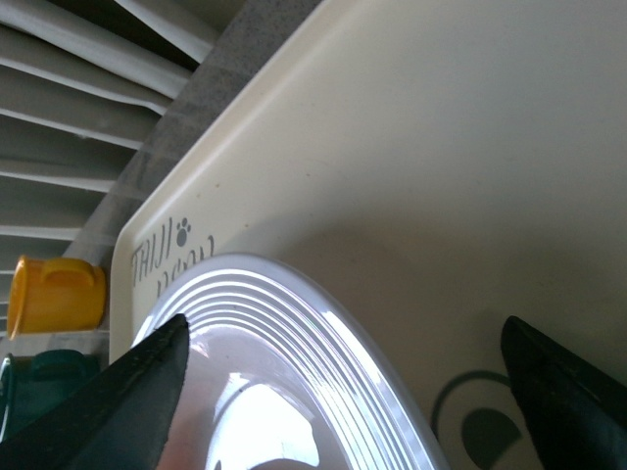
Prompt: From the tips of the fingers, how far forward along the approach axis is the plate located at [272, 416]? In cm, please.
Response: approximately 2.6 centimetres

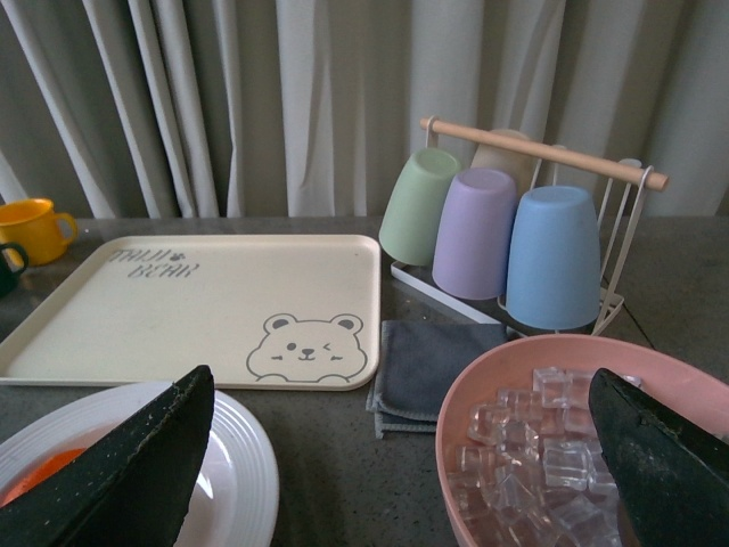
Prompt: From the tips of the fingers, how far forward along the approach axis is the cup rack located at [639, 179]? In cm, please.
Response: approximately 26.8 centimetres

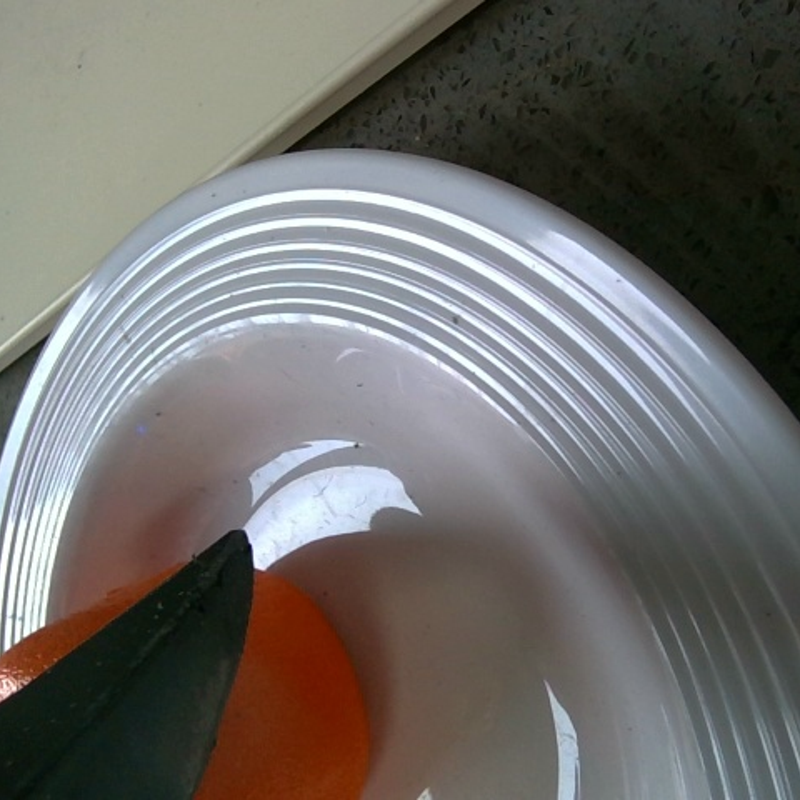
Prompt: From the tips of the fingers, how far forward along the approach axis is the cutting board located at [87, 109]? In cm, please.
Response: approximately 14.2 centimetres

